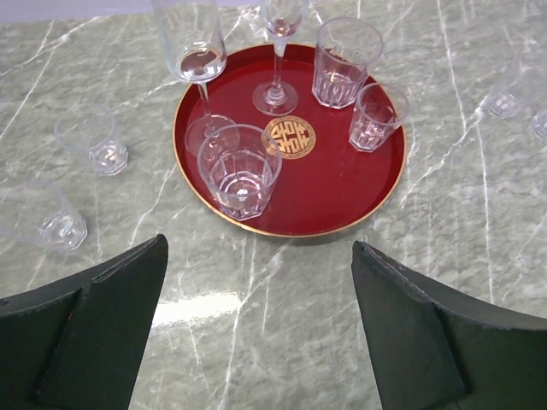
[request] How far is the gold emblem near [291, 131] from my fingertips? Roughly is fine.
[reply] 0.33 m from the fingertips.
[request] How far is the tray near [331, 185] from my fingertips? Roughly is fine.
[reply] 0.29 m from the fingertips.
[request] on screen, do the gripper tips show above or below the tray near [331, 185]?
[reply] The gripper tips appear below the tray near [331, 185] in the photo.
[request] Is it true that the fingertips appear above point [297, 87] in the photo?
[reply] No.
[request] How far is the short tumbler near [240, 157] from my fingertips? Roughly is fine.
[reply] 0.26 m from the fingertips.
